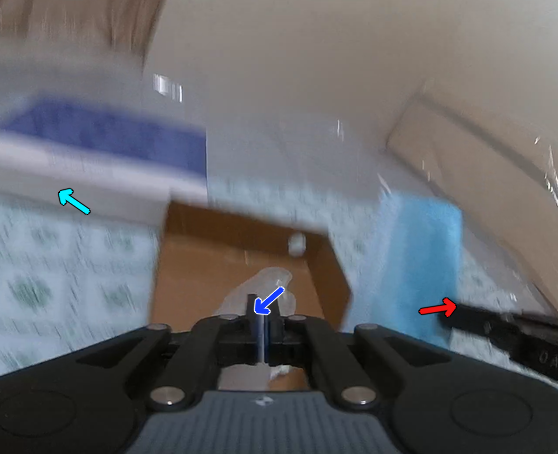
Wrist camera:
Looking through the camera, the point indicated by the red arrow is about 185 mm away.
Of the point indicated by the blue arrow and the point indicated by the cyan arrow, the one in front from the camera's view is the point indicated by the blue arrow.
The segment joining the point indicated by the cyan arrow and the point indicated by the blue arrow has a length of 345 mm.
